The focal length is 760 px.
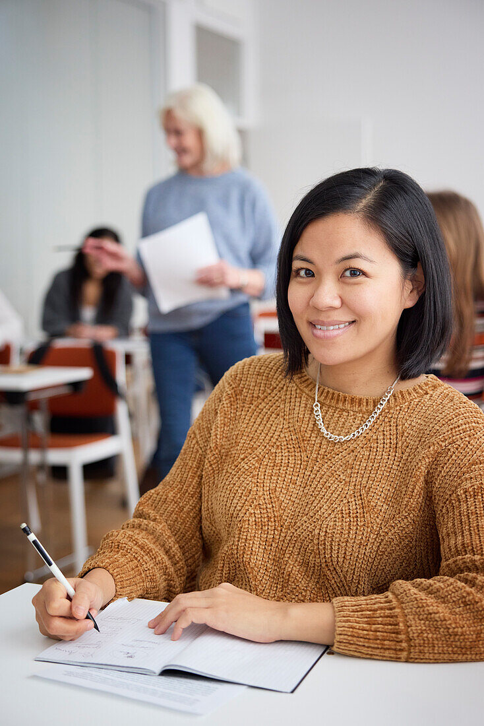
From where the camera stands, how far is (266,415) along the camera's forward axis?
117cm

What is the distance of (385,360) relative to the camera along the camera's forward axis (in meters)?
1.12

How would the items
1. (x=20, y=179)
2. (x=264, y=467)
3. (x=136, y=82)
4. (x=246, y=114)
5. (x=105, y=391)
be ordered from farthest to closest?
(x=246, y=114)
(x=136, y=82)
(x=20, y=179)
(x=105, y=391)
(x=264, y=467)

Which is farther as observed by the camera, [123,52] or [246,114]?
[246,114]

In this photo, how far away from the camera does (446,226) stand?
6.64 feet

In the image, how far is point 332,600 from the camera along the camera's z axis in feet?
2.97

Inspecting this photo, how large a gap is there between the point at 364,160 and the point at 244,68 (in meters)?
1.57

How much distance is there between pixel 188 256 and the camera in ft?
8.07

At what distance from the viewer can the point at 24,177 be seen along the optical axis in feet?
15.9

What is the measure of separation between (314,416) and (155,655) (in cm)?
43

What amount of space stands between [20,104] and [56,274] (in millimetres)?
1144

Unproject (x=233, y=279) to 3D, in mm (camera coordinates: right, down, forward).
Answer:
(-28, -264, 2404)

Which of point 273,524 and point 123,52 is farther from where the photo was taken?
point 123,52

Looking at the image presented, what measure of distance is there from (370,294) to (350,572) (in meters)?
0.38

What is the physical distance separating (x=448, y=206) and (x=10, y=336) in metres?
2.41

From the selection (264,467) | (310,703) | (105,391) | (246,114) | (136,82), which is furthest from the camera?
(246,114)

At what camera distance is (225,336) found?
8.18 ft

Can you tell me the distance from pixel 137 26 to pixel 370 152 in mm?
2138

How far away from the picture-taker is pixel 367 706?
2.37ft

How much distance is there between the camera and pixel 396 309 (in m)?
1.07

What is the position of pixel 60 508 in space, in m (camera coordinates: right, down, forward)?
(-0.90, 0.72, 3.75)

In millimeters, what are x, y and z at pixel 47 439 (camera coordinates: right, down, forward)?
(-785, 310, 3064)

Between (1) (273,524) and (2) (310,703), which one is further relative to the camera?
(1) (273,524)
